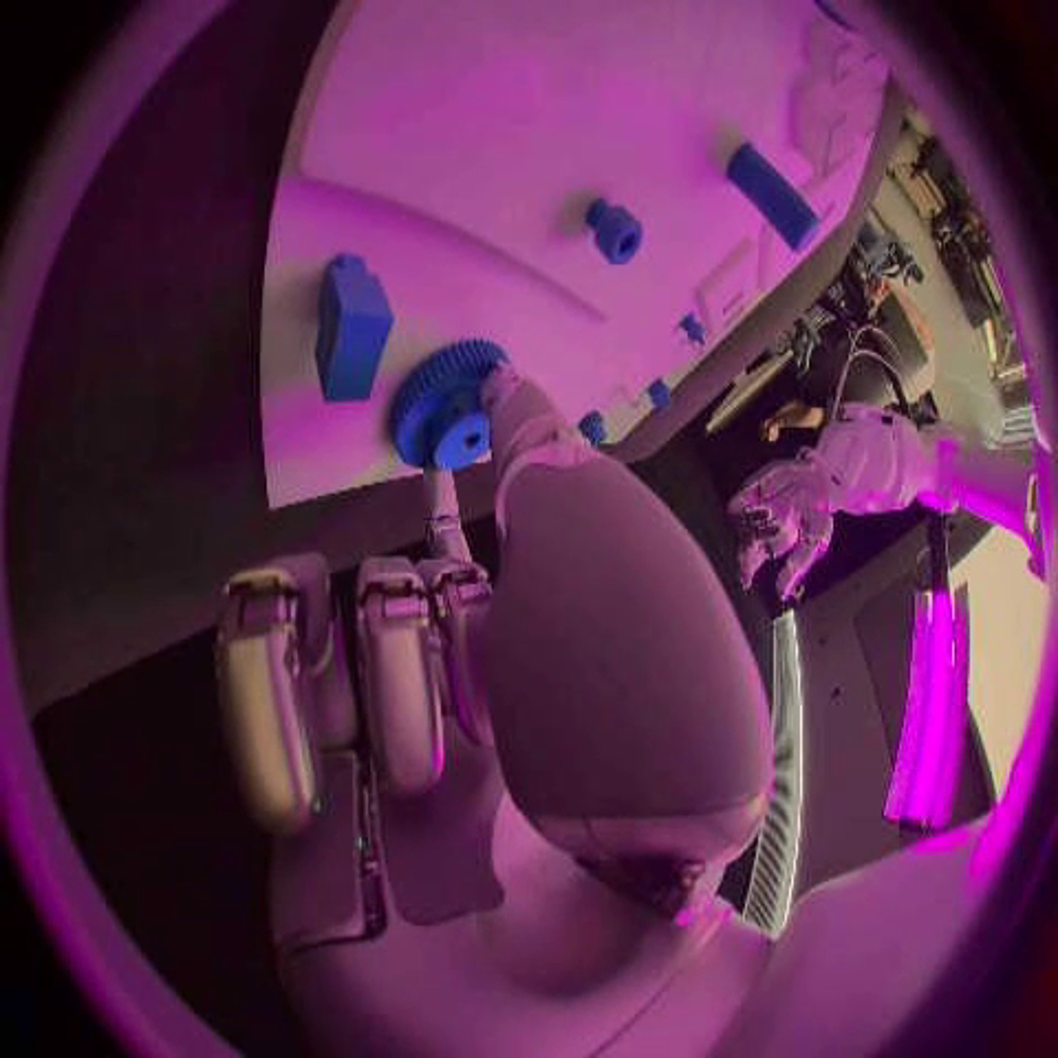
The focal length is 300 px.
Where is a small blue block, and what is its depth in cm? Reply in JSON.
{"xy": [353, 309], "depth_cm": 5.1}
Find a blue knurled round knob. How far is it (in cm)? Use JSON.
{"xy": [618, 232], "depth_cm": 6.6}
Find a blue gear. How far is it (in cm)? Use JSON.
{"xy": [435, 417], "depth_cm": 11.4}
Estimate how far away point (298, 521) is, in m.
0.14
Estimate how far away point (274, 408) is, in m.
0.08
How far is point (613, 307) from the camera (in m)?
0.13
